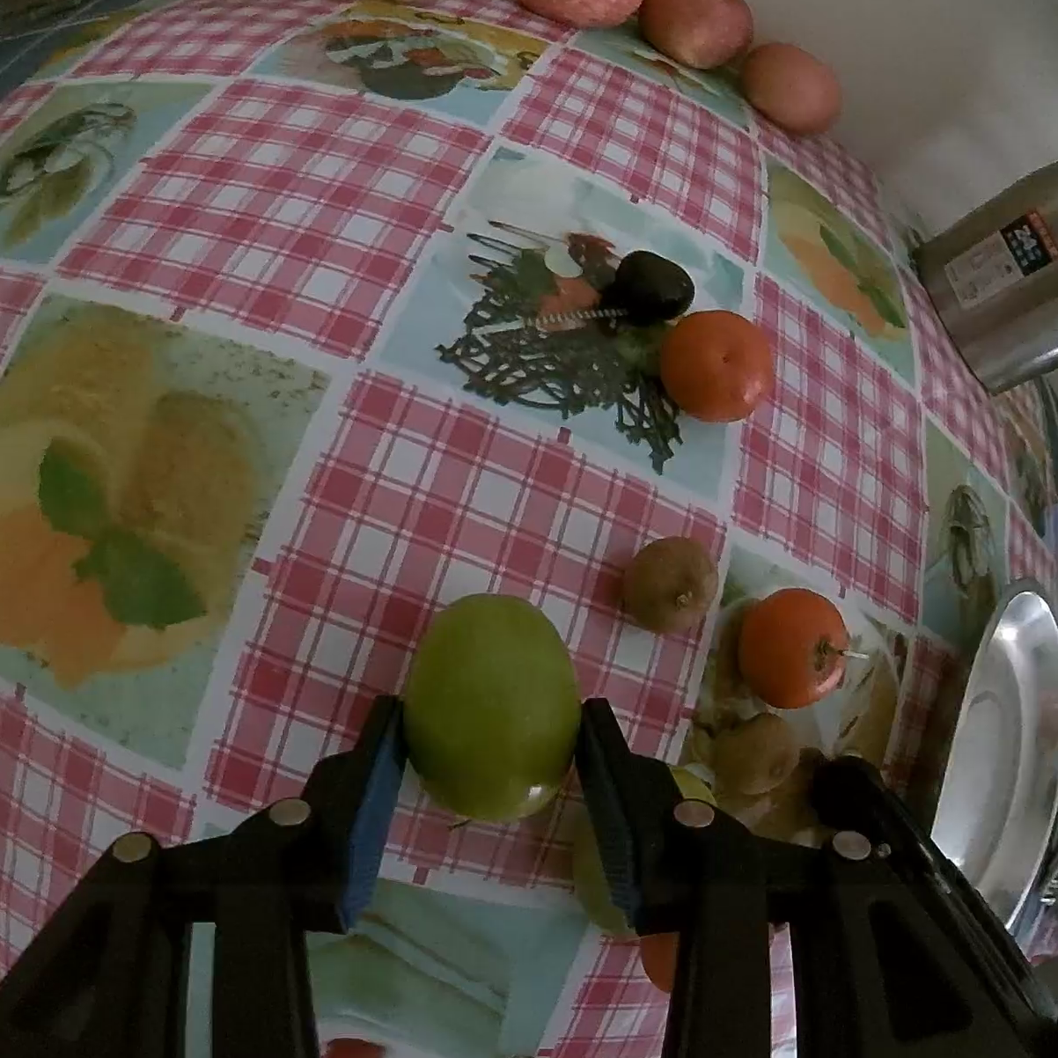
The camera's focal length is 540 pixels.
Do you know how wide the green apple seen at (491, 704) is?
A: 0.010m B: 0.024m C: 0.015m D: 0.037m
D
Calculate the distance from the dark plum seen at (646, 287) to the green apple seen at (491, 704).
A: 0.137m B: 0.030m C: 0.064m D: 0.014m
A
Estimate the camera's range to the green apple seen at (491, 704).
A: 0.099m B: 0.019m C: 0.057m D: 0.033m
A
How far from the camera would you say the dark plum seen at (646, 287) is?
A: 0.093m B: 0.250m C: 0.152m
C
